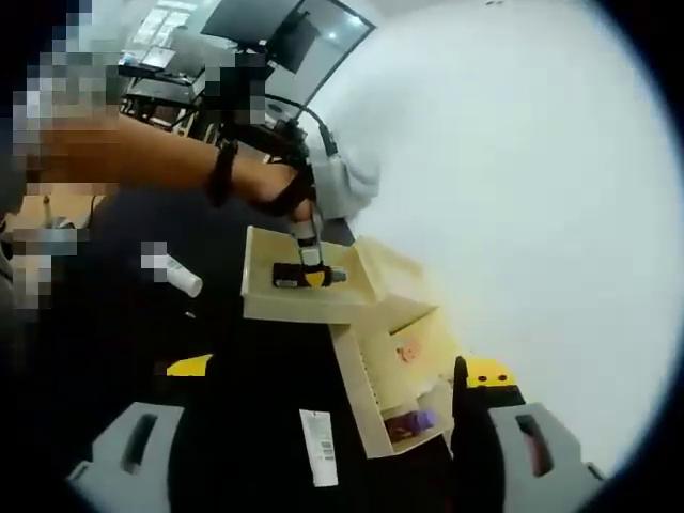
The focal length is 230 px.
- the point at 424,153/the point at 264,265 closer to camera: point at 264,265
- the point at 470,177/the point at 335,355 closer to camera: point at 335,355
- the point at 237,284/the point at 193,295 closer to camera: point at 193,295
